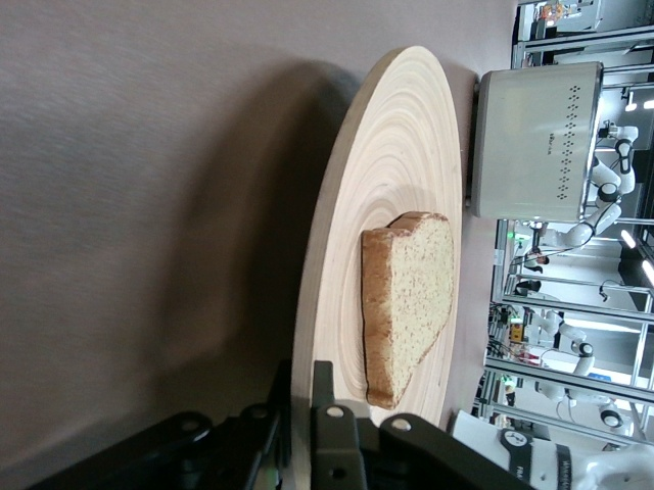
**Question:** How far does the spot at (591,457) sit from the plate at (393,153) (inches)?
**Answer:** 30.2

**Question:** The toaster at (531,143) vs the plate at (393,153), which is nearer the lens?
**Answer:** plate

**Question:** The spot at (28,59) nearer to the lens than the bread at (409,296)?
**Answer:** yep

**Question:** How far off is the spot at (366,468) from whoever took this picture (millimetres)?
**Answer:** 108

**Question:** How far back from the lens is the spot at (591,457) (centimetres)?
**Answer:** 70.8

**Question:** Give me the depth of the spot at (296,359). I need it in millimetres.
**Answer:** 128

